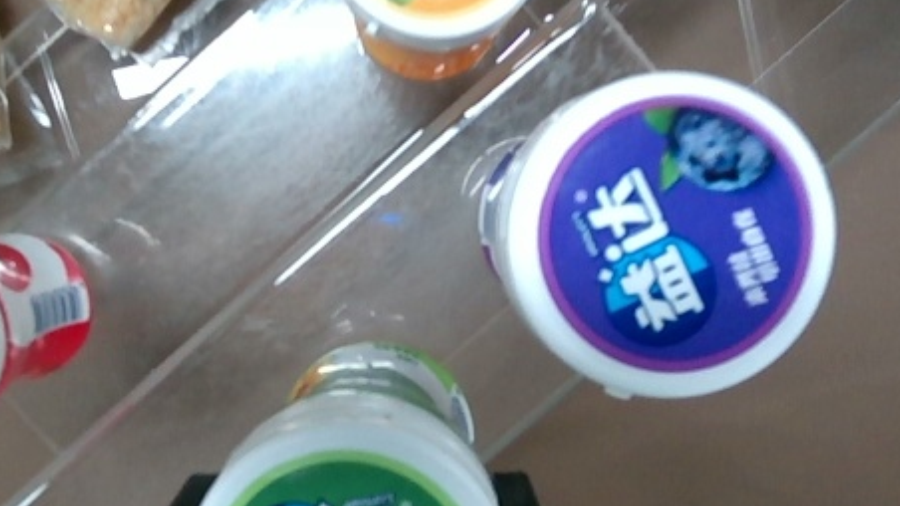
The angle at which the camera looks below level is 86°.
